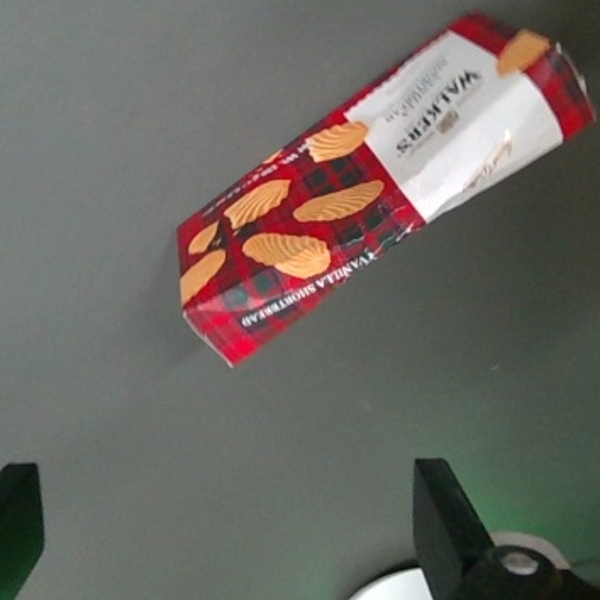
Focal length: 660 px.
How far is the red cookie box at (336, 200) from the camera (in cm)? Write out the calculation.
True size ~ 20.6 cm
Edge pixels: (182, 305), (561, 47)
Size in the image = sqrt((561 - 182)**2 + (305 - 47)**2) = 458 px
Distance = focal length * true size / size in the image = 660 * 20.6 / 458 = 29.7 cm
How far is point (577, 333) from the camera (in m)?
0.474
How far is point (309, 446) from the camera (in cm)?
49.5
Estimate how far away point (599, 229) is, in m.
0.437
